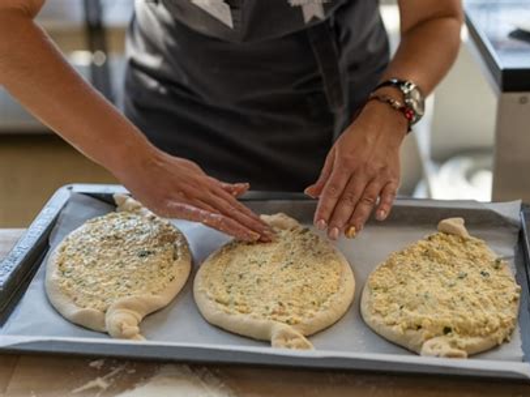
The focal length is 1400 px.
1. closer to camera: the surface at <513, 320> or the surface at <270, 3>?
The surface at <513, 320> is closer.
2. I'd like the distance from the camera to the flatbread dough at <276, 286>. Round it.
The depth is 1.3 m.
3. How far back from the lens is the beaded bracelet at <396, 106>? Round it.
It's about 1.4 m away.
